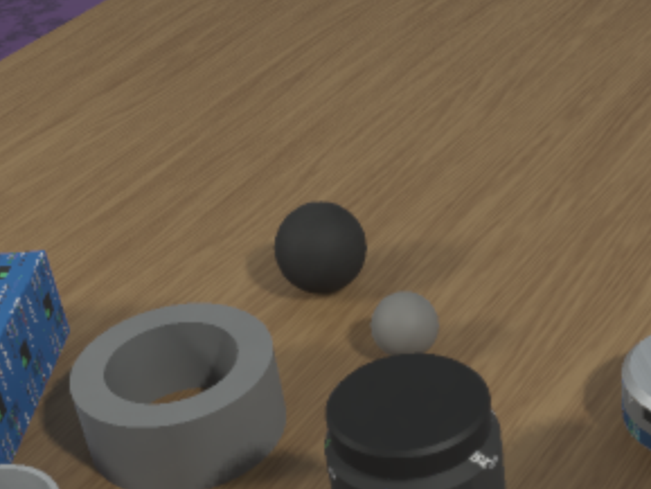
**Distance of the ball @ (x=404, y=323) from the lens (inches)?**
29.1

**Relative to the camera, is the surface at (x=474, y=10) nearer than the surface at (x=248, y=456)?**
No.

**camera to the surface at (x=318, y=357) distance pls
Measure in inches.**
30.6

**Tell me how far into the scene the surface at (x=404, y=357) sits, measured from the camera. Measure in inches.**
21.9

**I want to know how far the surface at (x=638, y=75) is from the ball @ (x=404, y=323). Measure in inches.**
16.1

